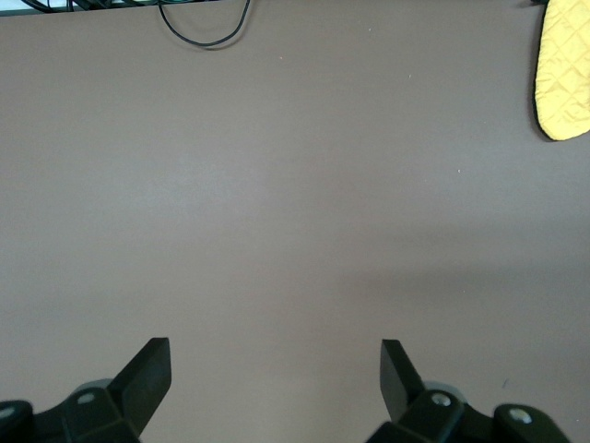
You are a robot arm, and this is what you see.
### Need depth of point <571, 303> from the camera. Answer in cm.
60.5

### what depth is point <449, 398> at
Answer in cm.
10.5

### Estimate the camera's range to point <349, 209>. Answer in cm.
61.0

